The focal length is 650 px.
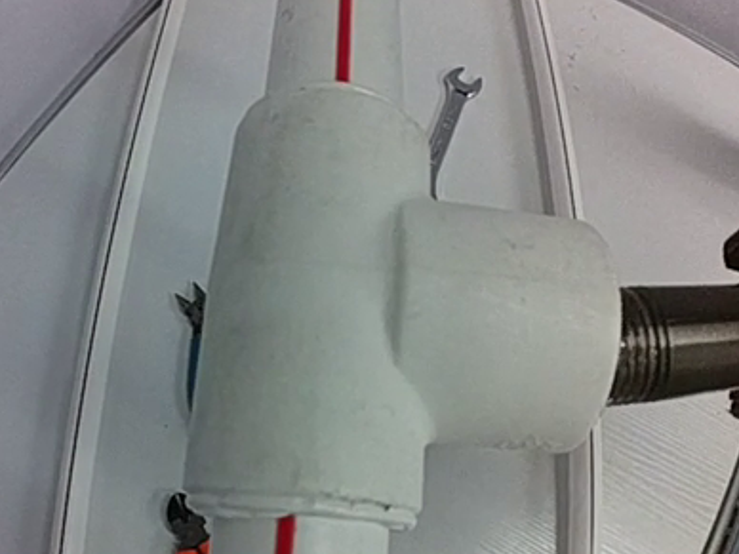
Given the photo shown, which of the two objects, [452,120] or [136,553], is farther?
[452,120]

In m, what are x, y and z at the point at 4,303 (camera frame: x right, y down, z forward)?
(-0.315, 0.019, 0.500)

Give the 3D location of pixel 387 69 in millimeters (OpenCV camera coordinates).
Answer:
(4, -36, 110)

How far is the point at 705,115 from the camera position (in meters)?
0.62

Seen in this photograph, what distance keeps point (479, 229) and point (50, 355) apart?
485mm

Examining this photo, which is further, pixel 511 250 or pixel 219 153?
pixel 219 153

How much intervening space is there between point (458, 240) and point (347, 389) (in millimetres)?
25

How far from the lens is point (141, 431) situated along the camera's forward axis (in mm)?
462

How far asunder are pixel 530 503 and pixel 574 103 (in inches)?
15.09

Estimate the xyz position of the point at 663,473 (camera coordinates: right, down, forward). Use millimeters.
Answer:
(240, 150, 470)

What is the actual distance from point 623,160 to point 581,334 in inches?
22.06

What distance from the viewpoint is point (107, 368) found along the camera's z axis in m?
0.48

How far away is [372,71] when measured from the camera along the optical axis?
107 millimetres

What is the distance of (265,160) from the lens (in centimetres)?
9.5

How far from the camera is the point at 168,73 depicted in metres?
0.61

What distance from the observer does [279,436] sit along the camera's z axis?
78 millimetres

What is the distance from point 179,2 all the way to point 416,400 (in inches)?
26.27

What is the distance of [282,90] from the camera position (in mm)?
102

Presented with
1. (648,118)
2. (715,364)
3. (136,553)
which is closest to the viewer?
(715,364)

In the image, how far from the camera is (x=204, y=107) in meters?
0.59

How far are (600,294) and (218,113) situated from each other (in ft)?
1.81

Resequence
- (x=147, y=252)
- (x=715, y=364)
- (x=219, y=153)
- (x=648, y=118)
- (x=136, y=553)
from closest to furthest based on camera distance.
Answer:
(x=715, y=364)
(x=136, y=553)
(x=147, y=252)
(x=219, y=153)
(x=648, y=118)

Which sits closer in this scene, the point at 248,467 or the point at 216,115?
the point at 248,467
